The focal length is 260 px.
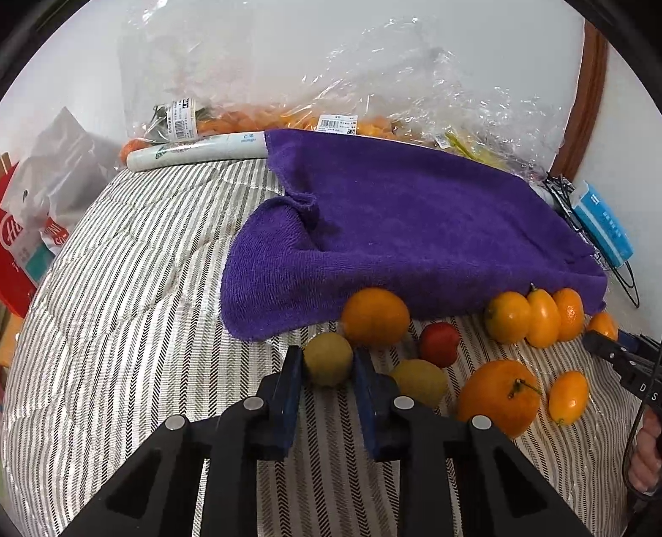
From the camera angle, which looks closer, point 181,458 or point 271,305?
point 181,458

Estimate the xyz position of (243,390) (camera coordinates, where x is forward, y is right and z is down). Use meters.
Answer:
(0.110, -0.042, 0.058)

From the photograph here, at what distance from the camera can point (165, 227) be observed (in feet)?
0.619

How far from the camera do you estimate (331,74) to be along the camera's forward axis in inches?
11.85

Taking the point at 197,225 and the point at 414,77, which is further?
the point at 414,77

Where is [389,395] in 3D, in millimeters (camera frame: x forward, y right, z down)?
(79, 20, 43)

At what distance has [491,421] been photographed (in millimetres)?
59

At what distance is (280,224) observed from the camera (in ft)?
0.443

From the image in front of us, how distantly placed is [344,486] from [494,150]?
440mm

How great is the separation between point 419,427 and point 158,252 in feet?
0.658

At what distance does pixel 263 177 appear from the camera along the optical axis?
0.255 m

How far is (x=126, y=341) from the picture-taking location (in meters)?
0.114

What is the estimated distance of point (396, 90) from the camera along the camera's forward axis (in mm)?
324

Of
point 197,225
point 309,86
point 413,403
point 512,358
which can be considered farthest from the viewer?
point 309,86

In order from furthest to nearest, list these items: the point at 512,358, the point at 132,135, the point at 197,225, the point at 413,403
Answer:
1. the point at 132,135
2. the point at 197,225
3. the point at 512,358
4. the point at 413,403

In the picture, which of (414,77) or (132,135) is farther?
(414,77)

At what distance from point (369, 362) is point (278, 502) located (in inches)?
2.99

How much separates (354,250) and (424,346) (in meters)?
0.083

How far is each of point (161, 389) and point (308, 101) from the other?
0.386 m

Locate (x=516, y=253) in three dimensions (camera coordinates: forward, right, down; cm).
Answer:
(20.9, 18.4, -1.8)

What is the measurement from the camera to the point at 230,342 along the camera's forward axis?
12.7 cm

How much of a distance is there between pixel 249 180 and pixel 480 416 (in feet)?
0.874

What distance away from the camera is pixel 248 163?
27.8 centimetres
